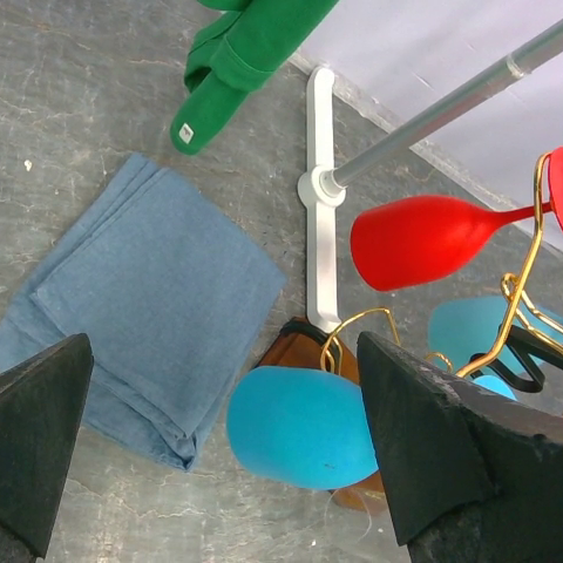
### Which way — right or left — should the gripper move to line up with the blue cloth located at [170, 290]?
left

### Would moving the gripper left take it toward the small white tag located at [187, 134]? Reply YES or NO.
YES

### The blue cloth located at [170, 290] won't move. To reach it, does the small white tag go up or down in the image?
down

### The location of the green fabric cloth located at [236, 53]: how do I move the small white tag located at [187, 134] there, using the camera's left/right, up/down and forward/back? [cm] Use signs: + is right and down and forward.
(4.1, -3.1, -7.7)

